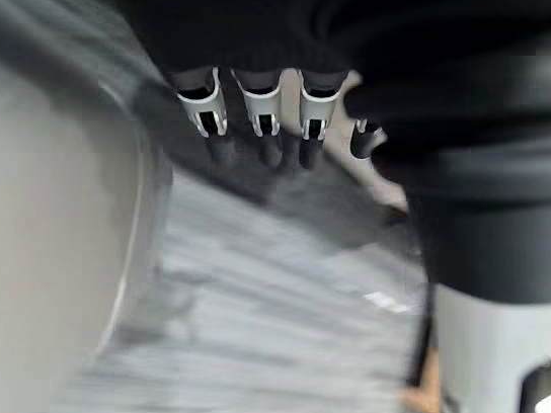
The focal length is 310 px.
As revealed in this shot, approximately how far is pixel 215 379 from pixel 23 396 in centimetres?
60.5

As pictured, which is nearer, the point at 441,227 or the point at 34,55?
the point at 441,227

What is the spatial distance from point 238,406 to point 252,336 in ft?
0.474

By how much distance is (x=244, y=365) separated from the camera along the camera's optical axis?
65.5 cm

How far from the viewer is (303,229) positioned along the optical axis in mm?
738

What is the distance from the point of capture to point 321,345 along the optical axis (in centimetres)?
77.8

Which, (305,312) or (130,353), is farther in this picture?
(305,312)

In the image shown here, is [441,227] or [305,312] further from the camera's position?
[305,312]

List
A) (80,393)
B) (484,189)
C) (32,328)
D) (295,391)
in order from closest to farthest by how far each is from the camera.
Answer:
(484,189) → (32,328) → (80,393) → (295,391)

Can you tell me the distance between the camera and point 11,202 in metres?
0.091

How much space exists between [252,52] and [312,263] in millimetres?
708

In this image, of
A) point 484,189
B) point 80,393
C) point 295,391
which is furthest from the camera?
point 295,391

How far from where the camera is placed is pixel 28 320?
8.9cm

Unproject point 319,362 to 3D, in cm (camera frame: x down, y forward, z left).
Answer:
(39.9, 77.4, -11.3)

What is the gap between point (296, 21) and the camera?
0.062 metres

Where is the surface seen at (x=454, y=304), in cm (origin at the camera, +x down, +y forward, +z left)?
(2.1, 6.4, -3.8)

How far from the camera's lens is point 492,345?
60mm

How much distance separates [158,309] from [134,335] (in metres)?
0.055

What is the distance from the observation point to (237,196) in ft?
2.084

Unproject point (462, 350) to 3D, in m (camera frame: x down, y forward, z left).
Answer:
(0.031, 0.065, -0.040)

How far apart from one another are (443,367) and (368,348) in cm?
91.0

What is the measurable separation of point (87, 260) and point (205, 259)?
515mm

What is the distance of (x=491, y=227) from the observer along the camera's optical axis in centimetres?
5.4
